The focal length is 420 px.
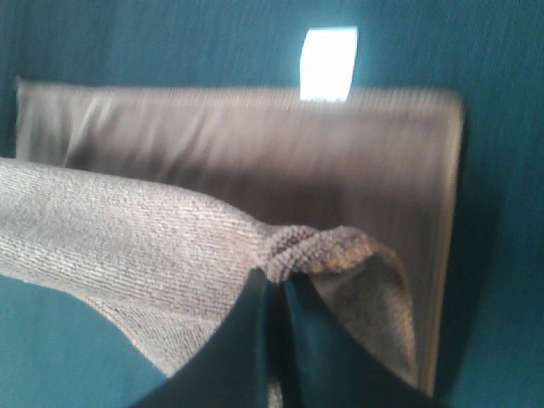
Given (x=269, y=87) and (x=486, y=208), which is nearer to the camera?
(x=486, y=208)

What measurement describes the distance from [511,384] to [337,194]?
10.3cm

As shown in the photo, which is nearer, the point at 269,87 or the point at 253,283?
the point at 253,283

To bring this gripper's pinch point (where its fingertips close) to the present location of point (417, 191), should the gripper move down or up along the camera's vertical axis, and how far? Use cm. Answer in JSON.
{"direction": "up", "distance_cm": 3.0}

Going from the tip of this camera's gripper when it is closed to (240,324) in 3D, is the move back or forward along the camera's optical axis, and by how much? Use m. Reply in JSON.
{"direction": "back", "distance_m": 0.034}

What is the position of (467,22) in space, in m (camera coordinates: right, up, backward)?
(0.080, 0.069, -0.177)

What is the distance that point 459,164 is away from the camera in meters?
0.177

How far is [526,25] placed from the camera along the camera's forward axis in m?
0.166

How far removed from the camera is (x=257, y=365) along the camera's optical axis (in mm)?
72

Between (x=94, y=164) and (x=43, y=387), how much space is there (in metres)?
0.184

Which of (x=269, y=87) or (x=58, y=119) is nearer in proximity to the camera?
(x=269, y=87)

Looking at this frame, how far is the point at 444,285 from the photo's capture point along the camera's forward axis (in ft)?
0.592

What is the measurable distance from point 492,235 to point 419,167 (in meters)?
0.039

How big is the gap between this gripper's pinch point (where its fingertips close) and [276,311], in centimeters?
1.6

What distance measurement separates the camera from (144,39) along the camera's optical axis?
0.886ft

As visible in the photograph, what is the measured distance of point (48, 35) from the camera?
1.042 ft

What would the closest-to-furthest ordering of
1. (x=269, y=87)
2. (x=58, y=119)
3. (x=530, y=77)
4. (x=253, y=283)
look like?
(x=253, y=283) < (x=530, y=77) < (x=269, y=87) < (x=58, y=119)

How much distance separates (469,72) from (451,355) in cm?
11.8

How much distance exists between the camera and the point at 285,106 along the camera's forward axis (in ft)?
0.704

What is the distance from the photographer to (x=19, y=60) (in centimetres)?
33.6

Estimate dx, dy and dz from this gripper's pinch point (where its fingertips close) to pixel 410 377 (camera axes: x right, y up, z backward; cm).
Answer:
(5.5, -4.4, -5.1)

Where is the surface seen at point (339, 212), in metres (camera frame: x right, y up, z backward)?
(0.032, -0.011, -0.199)

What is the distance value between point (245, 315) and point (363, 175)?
0.120 metres

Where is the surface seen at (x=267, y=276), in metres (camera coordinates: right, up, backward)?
(-0.001, -0.022, -0.109)

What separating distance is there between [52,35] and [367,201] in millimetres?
266

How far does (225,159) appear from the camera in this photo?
0.765 feet

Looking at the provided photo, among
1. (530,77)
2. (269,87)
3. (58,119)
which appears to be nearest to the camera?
(530,77)
